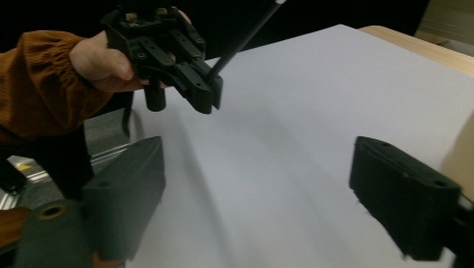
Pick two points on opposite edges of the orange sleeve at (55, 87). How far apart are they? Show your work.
True span ≈ 12.7 cm
Endpoints: (55, 31), (55, 134)
Span in pixels = 134 − 31 = 103 px
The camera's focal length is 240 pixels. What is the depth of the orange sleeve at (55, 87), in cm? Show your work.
Distance from the camera = focal length × true span ÷ span in pixels = 240 × 12.7 ÷ 103 = 29.6 cm
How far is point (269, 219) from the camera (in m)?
0.232
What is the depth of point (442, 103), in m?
0.318
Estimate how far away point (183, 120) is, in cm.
37.2
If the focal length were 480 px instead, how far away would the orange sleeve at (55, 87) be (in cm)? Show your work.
Distance from the camera = focal length × true span ÷ span in pixels = 480 × 12.7 ÷ 103 = 59.2 cm
